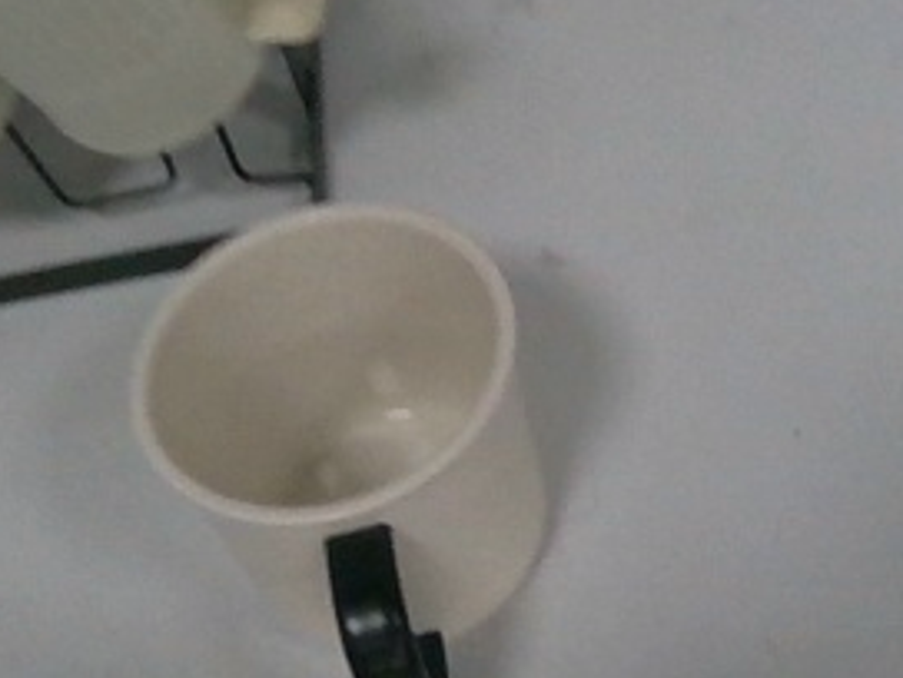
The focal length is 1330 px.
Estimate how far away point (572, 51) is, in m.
0.484
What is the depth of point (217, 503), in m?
0.297
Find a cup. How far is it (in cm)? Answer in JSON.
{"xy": [343, 403], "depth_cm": 40.5}
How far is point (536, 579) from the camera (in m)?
0.372
